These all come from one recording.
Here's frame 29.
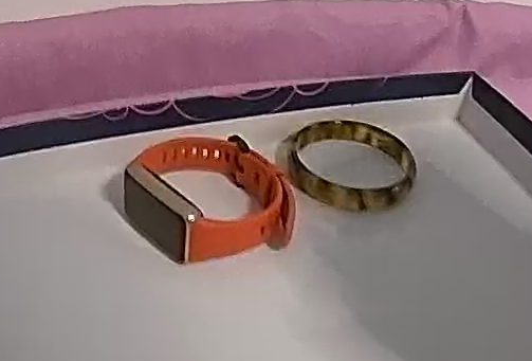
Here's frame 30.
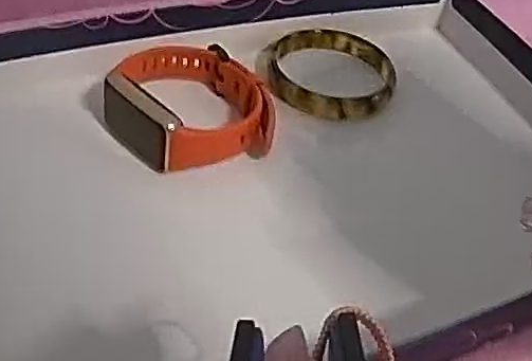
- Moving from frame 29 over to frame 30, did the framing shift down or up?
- Down.
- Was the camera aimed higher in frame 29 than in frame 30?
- Yes.
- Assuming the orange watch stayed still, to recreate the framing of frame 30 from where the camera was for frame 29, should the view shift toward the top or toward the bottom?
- Toward the bottom.
